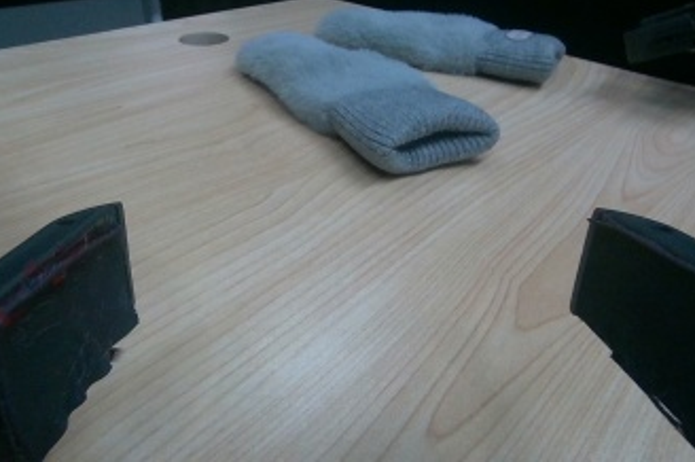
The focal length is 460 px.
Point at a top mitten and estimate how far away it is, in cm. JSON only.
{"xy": [450, 43], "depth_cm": 39.3}
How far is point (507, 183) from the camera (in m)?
0.255
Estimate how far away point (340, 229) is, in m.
0.216
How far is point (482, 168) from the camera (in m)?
0.267
